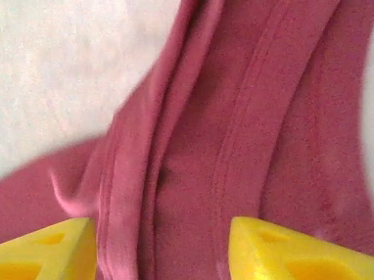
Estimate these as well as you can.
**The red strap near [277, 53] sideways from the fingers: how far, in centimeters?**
4.4 centimeters right.

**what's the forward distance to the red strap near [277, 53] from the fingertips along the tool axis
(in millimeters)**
69 millimeters.

